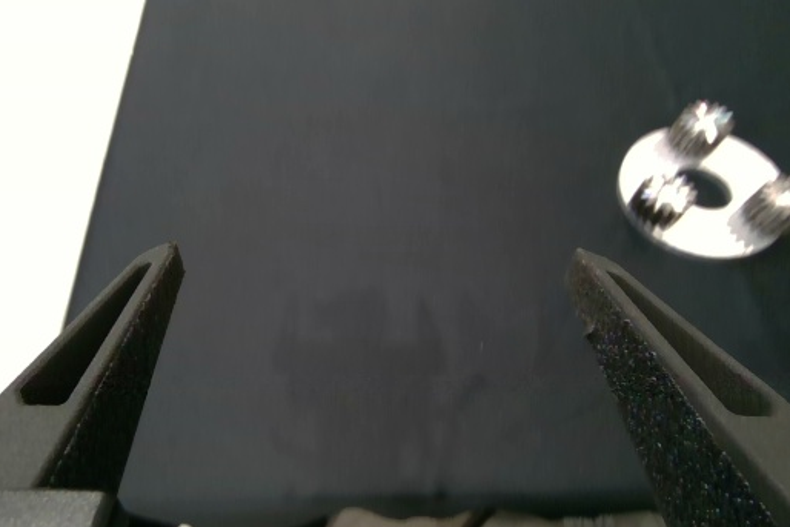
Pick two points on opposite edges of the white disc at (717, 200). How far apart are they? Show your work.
Actual size ≈ 14.3 cm
Endpoints: (646, 136), (767, 245)
Apparent size = √((767 - 646)² + (245 - 136)²) = 163 px
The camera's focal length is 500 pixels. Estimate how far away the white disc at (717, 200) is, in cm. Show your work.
Depth = focal length · actual size / apparent size = 500 · 14.3 / 163 = 43.9 cm
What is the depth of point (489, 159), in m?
0.495
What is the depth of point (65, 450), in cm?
7.2
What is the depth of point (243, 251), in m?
0.464
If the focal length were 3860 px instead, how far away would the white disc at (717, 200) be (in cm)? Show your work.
Depth = focal length · actual size / apparent size = 3860 · 14.3 / 163 = 338.6 cm
